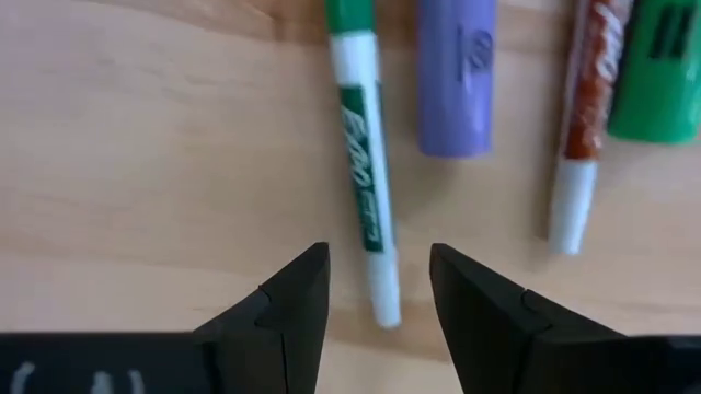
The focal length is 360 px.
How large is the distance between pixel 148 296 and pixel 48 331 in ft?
0.135

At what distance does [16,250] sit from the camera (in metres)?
0.114

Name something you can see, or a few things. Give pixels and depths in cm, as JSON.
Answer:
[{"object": "green-labelled marker", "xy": [365, 174], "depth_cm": 10.0}, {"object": "purple marker", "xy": [455, 76], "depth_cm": 8.5}, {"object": "slim orange-printed marker", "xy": [578, 120], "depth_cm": 9.7}, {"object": "green marker", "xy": [657, 71], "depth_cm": 8.6}]

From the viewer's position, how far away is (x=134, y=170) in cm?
10.5

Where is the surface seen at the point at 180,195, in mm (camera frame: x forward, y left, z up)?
(109, 53, 2)

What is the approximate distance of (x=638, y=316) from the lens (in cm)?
13.8

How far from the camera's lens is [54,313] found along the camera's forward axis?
0.124 meters

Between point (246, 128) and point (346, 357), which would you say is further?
point (346, 357)

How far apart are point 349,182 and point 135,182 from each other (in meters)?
0.065

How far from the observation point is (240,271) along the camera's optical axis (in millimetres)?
121

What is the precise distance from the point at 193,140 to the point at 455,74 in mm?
74

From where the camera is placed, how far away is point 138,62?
9.3 centimetres

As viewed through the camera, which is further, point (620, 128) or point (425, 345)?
point (425, 345)

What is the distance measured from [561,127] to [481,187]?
2.9 centimetres

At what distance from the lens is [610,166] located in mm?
111

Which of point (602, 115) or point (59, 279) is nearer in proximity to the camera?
point (602, 115)

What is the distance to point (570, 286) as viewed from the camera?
5.11 inches

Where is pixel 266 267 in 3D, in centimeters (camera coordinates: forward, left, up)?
(12.1, 2.9, -2.3)
